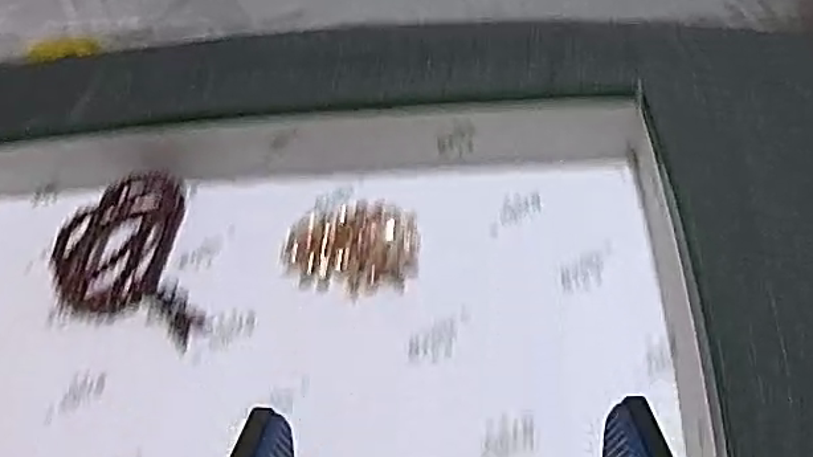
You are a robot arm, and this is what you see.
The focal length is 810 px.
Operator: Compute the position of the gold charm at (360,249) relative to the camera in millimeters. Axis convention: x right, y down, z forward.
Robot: (-32, 9, 293)
